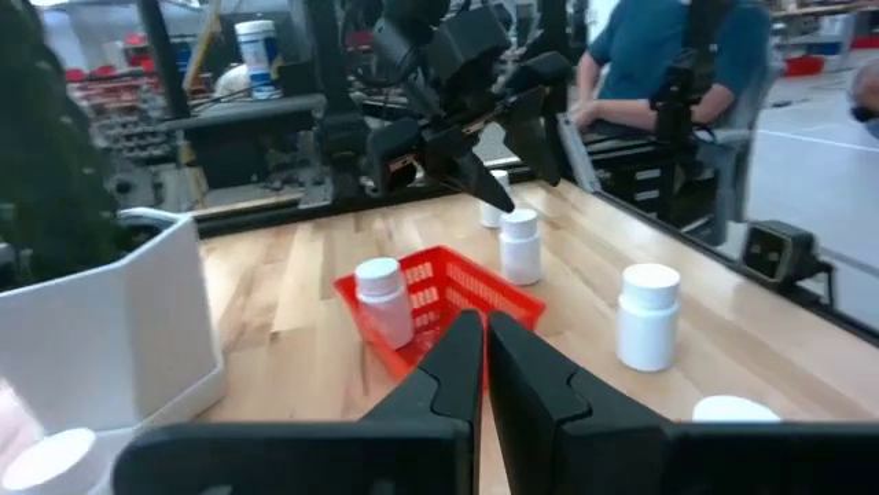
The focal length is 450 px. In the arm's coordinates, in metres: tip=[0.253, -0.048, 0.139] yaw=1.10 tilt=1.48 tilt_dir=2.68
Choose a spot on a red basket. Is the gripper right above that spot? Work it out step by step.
Red basket: at (453, 286)
Where the gripper would land: below the image
Error right in the image ≈ -0.016 m
Error up in the image ≈ 0.266 m
Image right, in the arm's axes = (cos(yaw), sin(yaw)) = (cos(1.10), sin(1.10)) = (0.454, 0.891)
Image up, in the arm's axes = (-sin(yaw), cos(yaw)) = (-0.891, 0.454)
Move = error right × image right + error up × image up = -0.016 × (0.454, 0.891) + 0.266 × (-0.891, 0.454) = (-0.244, 0.107) m
New position = tip + move = (0.253, -0.048) + (-0.244, 0.107) = (0.009, 0.059) m
Distance to move = √((-0.244)² + 0.107²) = 0.266 m
Lined up (within 0.02 m)? 0.266 ≥ 0.02, so no
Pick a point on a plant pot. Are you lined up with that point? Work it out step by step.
Plant pot: at (111, 358)
Where the gripper would land: below the image
Error right in the image ≈ -0.233 m
Error up in the image ≈ 0.132 m
Image right, in the arm's axes = (cos(yaw), sin(yaw)) = (cos(1.10), sin(1.10)) = (0.454, 0.891)
Image up, in the arm's axes = (-sin(yaw), cos(yaw)) = (-0.891, 0.454)
Move = error right × image right + error up × image up = -0.233 × (0.454, 0.891) + 0.132 × (-0.891, 0.454) = (-0.223, -0.148) m
New position = tip + move = (0.253, -0.048) + (-0.223, -0.148) = (0.030, -0.196) m
Distance to move = √((-0.223)² + (-0.148)²) = 0.268 m
Lined up (within 0.02 m)? 0.268 ≥ 0.02, so no
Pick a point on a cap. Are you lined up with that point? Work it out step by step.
Cap: at (377, 274)
Where the gripper would land: below the image
Error right in the image ≈ -0.075 m
Error up in the image ≈ 0.225 m
Image right, in the arm's axes = (cos(yaw), sin(yaw)) = (cos(1.10), sin(1.10)) = (0.454, 0.891)
Image up, in the arm's axes = (-sin(yaw), cos(yaw)) = (-0.891, 0.454)
Move = error right × image right + error up × image up = -0.075 × (0.454, 0.891) + 0.225 × (-0.891, 0.454) = (-0.235, 0.035) m
New position = tip + move = (0.253, -0.048) + (-0.235, 0.035) = (0.018, -0.013) m
Distance to move = √((-0.235)² + 0.035²) = 0.238 m
Lined up (within 0.02 m)? 0.238 ≥ 0.02, so no
